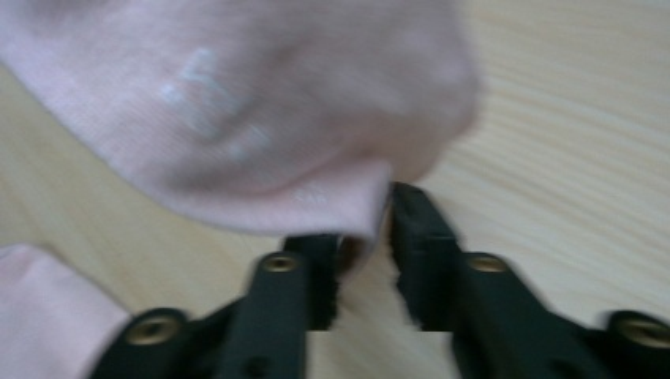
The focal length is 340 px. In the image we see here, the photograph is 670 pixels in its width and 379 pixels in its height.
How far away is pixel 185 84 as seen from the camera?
0.070 metres

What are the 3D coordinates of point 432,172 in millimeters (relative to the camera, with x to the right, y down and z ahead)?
(49, -8, 173)

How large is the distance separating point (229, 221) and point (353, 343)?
0.077 m

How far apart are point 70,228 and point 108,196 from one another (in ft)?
0.075

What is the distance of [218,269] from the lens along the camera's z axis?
15.4 cm

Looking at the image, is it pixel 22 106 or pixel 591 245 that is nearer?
pixel 591 245

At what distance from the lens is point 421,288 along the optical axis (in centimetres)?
7.8

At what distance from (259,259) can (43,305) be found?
137mm

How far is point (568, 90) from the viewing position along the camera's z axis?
0.641 ft

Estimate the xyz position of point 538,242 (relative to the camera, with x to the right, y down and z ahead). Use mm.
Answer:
(88, 23, 147)

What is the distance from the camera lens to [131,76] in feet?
0.231

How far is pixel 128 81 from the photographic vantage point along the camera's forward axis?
2.78 inches

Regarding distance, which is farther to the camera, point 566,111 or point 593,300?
point 566,111

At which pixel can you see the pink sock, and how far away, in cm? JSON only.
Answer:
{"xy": [237, 101], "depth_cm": 7.3}

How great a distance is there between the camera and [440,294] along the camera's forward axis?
78mm

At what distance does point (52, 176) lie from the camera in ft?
0.645

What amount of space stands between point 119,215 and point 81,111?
123mm

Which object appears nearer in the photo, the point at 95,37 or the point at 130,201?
the point at 95,37
